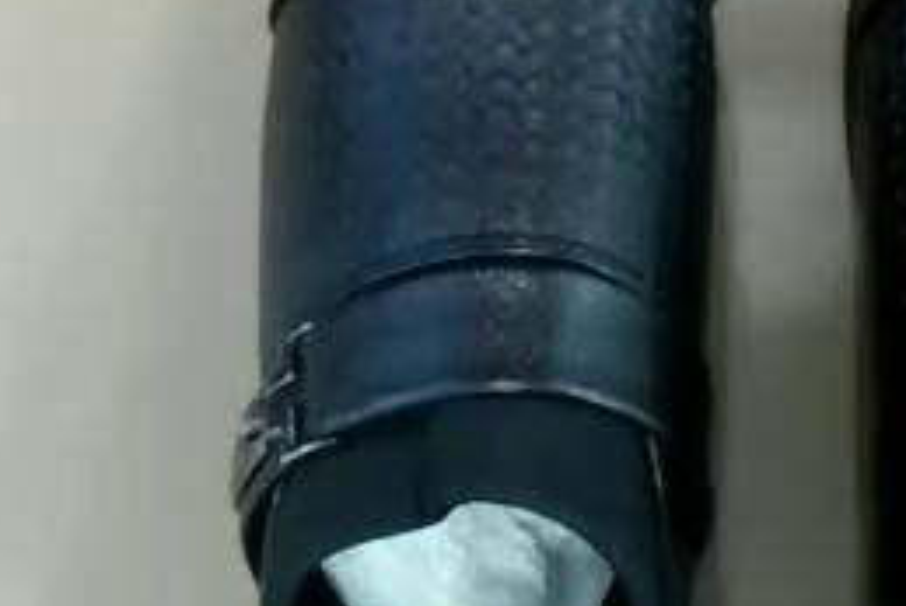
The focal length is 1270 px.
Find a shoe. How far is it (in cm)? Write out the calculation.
Pixel: (494, 5)
Opposite edges: (265, 349), (702, 353)
Size in pixels = sqrt((702 - 265)^2 + (353 - 349)^2) = 437 px
Real size ≈ 7.2 cm
Depth = focal length * real size / size in pixels = 1270 * 7.2 / 437 = 20.9 cm
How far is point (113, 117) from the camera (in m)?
0.260
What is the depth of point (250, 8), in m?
0.253
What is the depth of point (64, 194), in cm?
26.5
